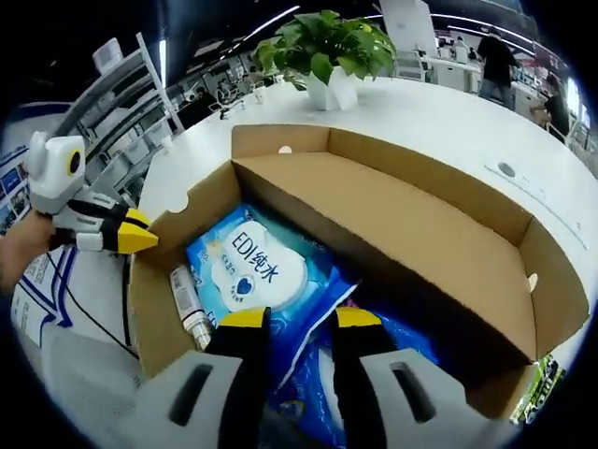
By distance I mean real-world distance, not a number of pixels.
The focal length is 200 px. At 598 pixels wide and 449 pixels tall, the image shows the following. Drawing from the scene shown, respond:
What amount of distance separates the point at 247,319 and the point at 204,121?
1.432 m

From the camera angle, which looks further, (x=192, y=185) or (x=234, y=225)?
(x=192, y=185)

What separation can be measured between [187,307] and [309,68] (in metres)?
0.517

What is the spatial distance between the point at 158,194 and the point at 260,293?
537mm

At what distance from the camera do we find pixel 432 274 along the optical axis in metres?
0.068

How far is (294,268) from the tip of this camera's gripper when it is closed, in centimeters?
2.8

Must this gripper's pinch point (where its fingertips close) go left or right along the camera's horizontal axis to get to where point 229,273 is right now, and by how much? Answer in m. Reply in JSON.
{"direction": "left", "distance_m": 0.074}

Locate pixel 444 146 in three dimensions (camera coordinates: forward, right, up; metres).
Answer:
(0.258, 0.253, 0.131)

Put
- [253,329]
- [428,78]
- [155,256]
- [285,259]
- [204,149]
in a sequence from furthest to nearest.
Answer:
[428,78] → [204,149] → [155,256] → [285,259] → [253,329]

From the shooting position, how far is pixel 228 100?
477.0cm

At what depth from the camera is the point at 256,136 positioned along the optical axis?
21.0 cm

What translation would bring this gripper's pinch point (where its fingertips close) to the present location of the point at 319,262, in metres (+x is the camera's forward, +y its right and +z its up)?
(0.008, 0.002, 0.026)

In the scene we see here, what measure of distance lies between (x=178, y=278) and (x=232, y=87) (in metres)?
6.518

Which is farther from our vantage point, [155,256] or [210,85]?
[210,85]

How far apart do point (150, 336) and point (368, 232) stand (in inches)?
6.61

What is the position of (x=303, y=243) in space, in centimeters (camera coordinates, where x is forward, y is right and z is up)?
(15.2, 0.3, -1.7)

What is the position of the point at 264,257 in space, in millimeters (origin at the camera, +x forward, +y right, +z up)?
(159, -29, -30)

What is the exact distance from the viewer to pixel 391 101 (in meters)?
0.448

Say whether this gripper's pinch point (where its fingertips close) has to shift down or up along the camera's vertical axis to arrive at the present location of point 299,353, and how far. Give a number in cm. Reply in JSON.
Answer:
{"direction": "down", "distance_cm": 2.1}

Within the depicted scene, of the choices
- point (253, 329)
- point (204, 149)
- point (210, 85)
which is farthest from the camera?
point (210, 85)

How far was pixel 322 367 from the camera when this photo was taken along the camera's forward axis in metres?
0.089

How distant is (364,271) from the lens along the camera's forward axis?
10.4 cm

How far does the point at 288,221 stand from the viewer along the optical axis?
0.535ft

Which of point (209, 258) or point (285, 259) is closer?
point (285, 259)

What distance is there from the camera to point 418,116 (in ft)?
1.157

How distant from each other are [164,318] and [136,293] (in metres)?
0.035

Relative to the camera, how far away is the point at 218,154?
494 millimetres
